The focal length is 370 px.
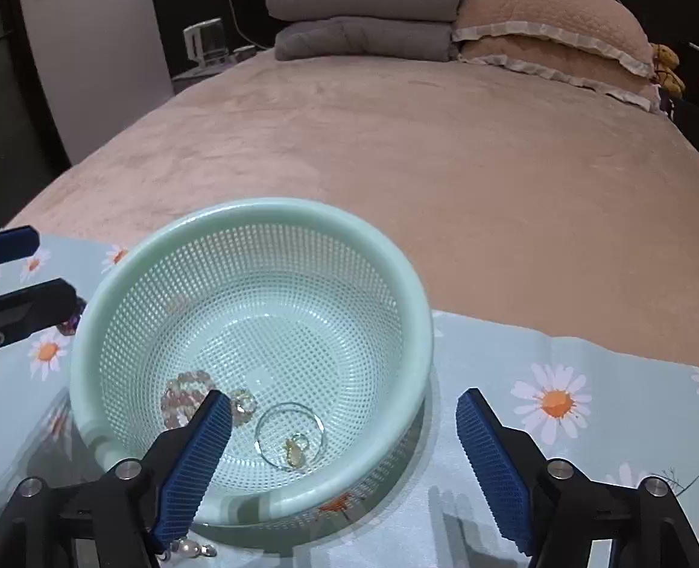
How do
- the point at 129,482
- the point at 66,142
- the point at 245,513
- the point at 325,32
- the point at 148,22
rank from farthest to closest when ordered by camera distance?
the point at 148,22, the point at 66,142, the point at 325,32, the point at 245,513, the point at 129,482

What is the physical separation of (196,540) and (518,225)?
385mm

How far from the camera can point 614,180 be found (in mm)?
420

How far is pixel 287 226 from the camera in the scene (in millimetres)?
254

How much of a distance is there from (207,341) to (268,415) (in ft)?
0.257

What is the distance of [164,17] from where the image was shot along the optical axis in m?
1.482

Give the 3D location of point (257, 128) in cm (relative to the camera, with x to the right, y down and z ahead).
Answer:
(-15.3, -26.6, 57.7)

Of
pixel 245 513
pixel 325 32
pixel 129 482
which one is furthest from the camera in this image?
pixel 325 32

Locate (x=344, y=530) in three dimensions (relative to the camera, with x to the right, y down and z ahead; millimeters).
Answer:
(-2, 137, 174)

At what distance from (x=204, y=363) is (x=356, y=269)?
5.05 inches

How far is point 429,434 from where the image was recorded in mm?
212

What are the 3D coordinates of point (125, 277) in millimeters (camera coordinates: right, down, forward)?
(-147, -6, 213)

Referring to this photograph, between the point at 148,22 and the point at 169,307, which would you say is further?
the point at 148,22

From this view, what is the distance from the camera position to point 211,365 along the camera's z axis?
0.248 metres

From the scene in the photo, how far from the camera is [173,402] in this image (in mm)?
223

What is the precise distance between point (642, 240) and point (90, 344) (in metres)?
0.518

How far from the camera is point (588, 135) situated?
538mm

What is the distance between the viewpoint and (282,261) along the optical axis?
0.903 ft

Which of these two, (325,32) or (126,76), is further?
(126,76)

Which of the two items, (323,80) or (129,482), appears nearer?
(129,482)

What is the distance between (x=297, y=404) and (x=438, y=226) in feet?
0.719

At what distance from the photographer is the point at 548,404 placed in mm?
209

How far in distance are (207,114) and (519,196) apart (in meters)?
0.637
